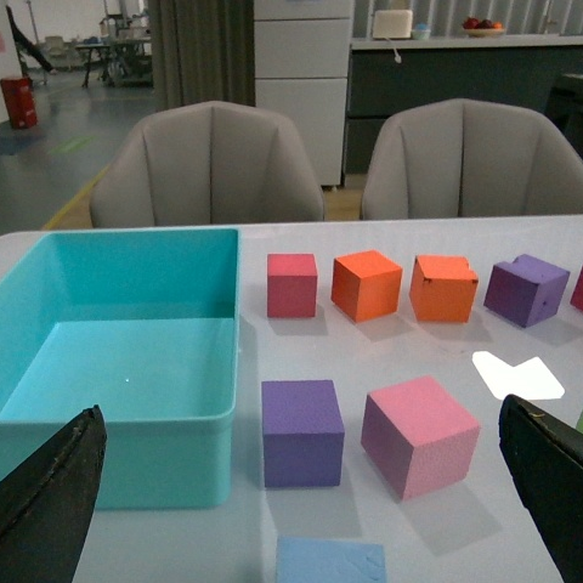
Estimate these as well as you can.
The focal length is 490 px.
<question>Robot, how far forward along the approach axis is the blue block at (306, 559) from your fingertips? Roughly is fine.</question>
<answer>8 centimeters</answer>
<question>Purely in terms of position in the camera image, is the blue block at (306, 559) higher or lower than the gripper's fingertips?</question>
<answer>lower</answer>
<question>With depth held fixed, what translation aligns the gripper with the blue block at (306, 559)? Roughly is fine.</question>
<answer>right by 3 centimeters and down by 19 centimeters</answer>
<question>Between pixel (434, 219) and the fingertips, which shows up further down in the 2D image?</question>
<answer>the fingertips</answer>
